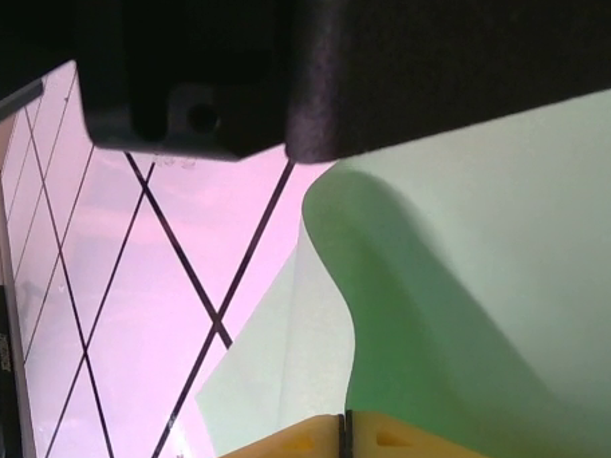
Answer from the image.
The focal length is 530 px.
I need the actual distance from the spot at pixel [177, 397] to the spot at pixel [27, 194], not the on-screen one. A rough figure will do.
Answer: Roughly 36 centimeters in a straight line.
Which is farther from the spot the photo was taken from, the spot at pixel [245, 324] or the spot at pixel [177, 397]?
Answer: My answer is the spot at pixel [177, 397].
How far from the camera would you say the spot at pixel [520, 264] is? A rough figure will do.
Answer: Estimated at 9 centimeters.
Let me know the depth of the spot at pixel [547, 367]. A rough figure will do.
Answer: Estimated at 9 centimeters.
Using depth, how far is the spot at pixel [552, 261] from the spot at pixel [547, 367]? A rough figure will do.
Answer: About 2 centimeters, straight-line.
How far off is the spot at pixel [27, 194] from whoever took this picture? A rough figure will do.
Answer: It's roughly 48 centimeters from the lens.
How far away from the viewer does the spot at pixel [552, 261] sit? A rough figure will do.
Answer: About 9 centimeters.
